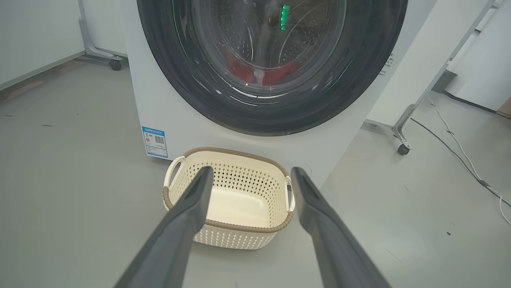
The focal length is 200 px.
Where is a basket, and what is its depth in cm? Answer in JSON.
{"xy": [250, 207], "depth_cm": 60.0}
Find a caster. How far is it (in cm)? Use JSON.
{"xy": [114, 64], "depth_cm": 105.7}
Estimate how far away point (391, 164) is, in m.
0.98
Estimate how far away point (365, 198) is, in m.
0.75
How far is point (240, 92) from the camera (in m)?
0.46
